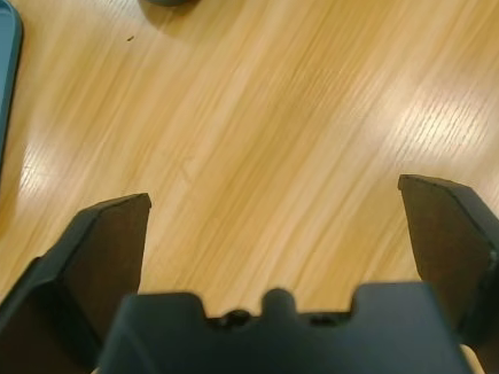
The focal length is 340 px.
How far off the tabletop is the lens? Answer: Roughly 10.6 inches.
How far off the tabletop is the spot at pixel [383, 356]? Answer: Roughly 8.7 inches.
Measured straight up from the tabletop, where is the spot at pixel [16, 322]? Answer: Roughly 8.4 inches.
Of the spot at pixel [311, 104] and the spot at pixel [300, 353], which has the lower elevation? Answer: The spot at pixel [311, 104].
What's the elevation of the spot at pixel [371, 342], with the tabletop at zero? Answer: Roughly 8.6 inches.
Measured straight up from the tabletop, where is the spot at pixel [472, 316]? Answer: Roughly 7.1 inches.
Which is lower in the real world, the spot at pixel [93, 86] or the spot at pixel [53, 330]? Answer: The spot at pixel [93, 86].
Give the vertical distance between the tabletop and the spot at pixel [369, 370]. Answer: Roughly 8.7 inches.
